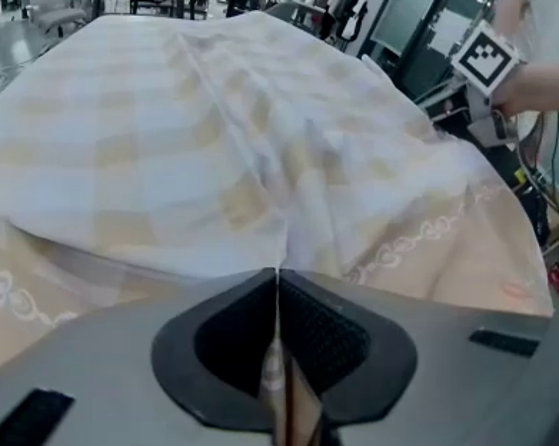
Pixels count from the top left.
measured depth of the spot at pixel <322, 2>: 7.2 ft
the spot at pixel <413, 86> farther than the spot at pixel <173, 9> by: 2.4 ft
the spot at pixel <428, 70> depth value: 6.1 ft
